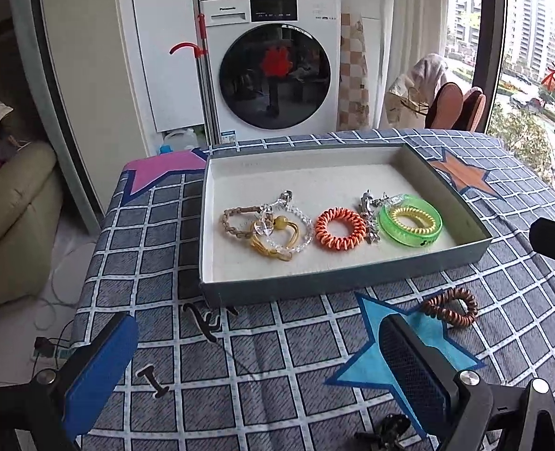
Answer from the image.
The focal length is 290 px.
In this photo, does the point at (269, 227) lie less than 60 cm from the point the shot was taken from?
yes

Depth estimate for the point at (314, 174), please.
38.5 cm

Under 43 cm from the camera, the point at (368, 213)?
yes

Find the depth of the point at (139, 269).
27.1 cm

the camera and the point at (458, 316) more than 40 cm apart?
no

